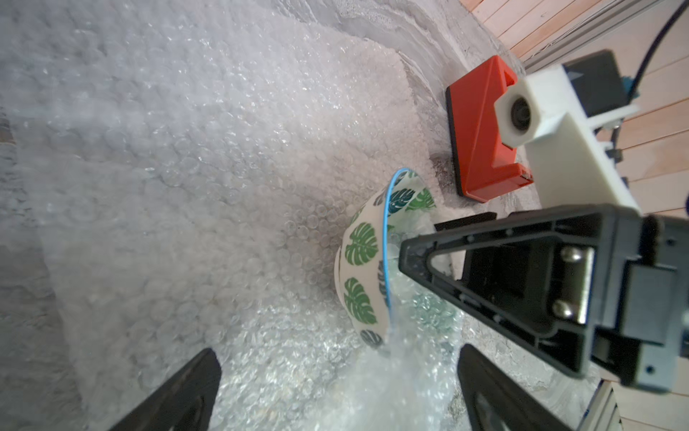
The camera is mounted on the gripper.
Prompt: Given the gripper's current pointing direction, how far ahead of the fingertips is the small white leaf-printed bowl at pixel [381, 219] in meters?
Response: 0.047

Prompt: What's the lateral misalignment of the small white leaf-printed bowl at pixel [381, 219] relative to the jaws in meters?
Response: right: 0.022

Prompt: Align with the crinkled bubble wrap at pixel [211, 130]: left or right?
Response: left

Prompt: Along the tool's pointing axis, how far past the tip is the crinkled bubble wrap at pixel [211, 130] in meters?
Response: 0.097

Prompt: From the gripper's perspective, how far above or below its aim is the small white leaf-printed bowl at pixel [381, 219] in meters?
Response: up: 0.033

